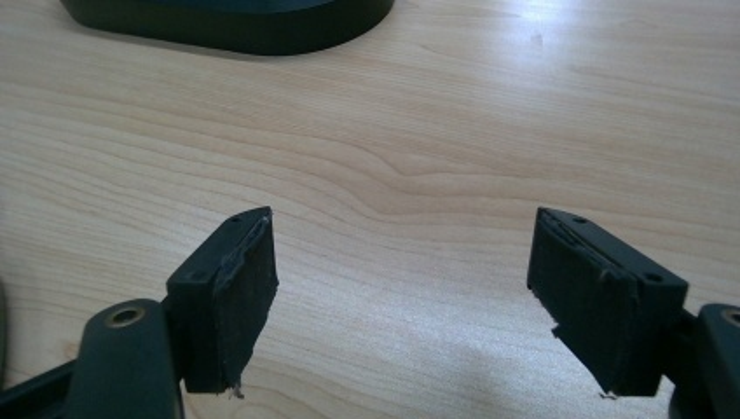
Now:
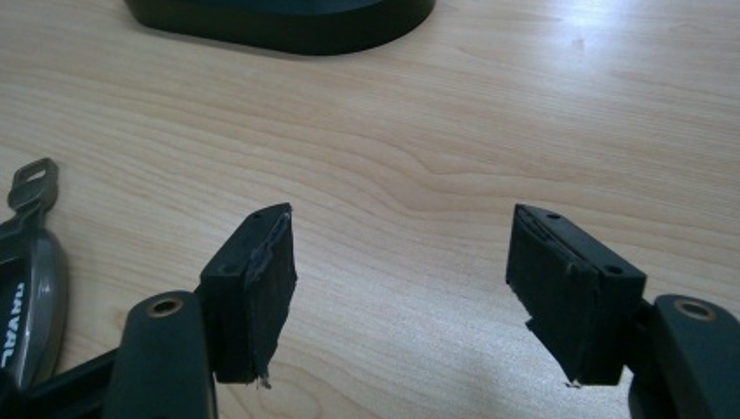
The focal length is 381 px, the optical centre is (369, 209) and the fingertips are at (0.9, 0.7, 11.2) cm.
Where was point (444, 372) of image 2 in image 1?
[425, 382]
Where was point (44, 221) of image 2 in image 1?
out of view
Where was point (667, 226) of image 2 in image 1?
[631, 217]
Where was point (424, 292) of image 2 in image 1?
[401, 299]
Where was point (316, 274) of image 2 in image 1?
[287, 288]
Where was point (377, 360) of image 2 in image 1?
[356, 374]
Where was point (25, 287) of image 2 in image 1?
out of view
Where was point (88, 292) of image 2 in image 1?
[30, 324]
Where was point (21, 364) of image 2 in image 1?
out of view
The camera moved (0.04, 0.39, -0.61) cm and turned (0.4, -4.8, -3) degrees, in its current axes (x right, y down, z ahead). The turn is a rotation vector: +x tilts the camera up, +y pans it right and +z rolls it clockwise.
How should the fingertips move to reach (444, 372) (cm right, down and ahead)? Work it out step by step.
Match in image 1: (425, 382)
Lens distortion: small
With the camera's turn undone = (425, 382) rotated by (-0.4, 4.8, 3) degrees = (449, 391)
Disparity in y = 391 - 372 = 19 px
Pixels from centre = 391 - 209 = 182 px
Depth = (focal length × move down - pixels from centre × move ahead) / disparity = (381 × 0.39 - 182 × (-0.61)) / 19 = (148.59 - (-111.02)) / 19 = 259.61 / 19 = 13.7 cm
Right of the camera = (x - centre x) × depth / focal length = (444 - 369) × 13.7 / 381 = 2.7 cm
Down from the camera = (y - centre y) × depth / focal length = (372 - 209) × 13.7 / 381 = 5.9 cm
Offset = (right, down, depth) - fingertips = (2.7, 5.9, 13.7) - (0.9, 0.7, 11.2) = (1.8, 5.2, 2.5) cm
Would closing now pinch that exact spot? no
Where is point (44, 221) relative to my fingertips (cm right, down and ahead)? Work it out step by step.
Match in image 1: out of view, so can't triangulate
Estimated depth ≈ 20.3 cm
Right of the camera ≈ -17.5 cm
Down from the camera ≈ 0.7 cm
Offset = (right, down, depth) - fingertips = (-17.5, 0.7, 20.3) - (0.9, 0.7, 11.2) = (-18.4, 0.0, 9.1) cm
Would closing now pinch that exact spot? no
